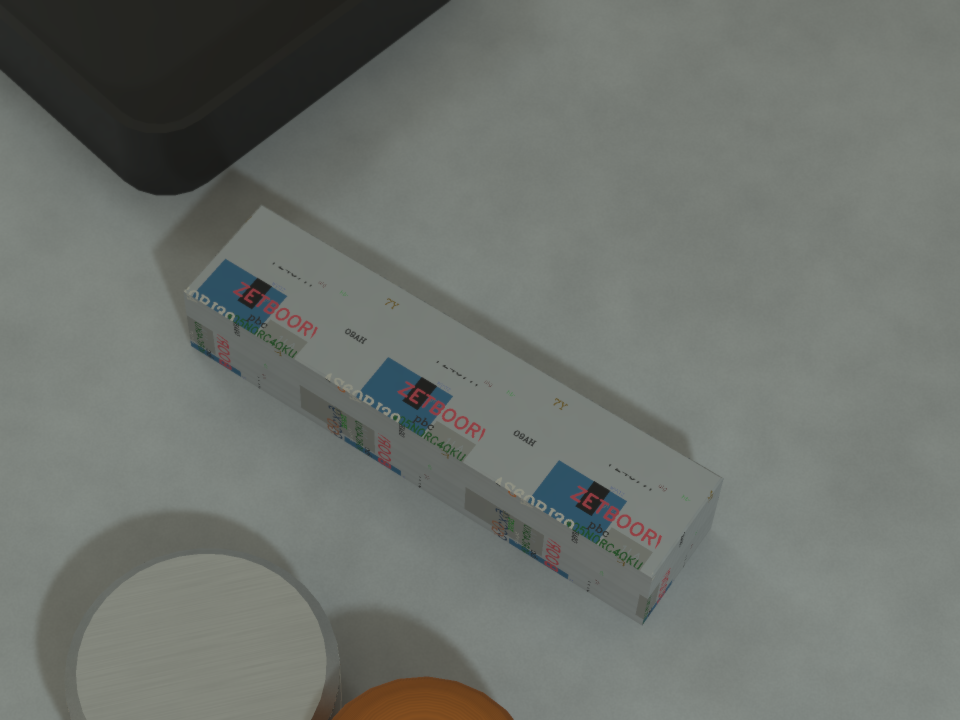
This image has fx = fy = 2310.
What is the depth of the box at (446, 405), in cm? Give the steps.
True size ≈ 19.1 cm
Endpoints: (211, 260), (690, 556)
Size in the image = sqrt((690 - 211)^2 + (556 - 260)^2) = 563 px
Distance = focal length * true size / size in the image = 2310 * 19.1 / 563 = 78.4 cm
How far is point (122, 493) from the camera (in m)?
0.784
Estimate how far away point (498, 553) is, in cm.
77.6
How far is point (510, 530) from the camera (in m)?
0.769
